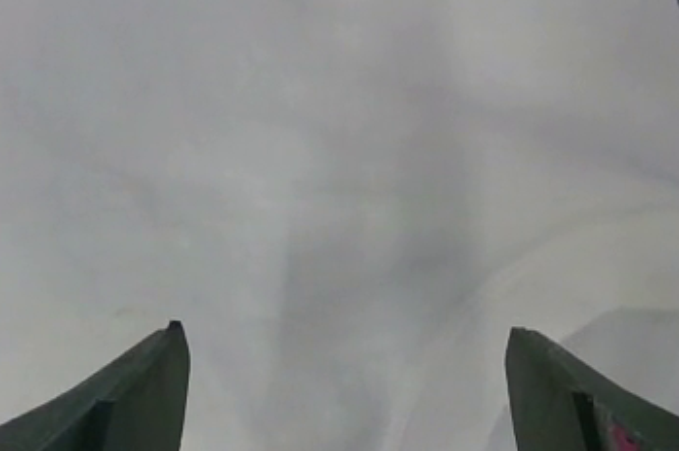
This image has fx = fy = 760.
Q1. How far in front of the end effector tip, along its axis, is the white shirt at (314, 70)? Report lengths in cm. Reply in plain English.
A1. Roughly 9.3 cm.

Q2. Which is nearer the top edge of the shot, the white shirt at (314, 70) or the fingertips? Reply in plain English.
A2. The white shirt at (314, 70) is nearer the top of the shot than the fingertips.

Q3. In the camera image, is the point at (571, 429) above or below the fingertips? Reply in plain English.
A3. In the camera image, the point at (571, 429) is below the fingertips.

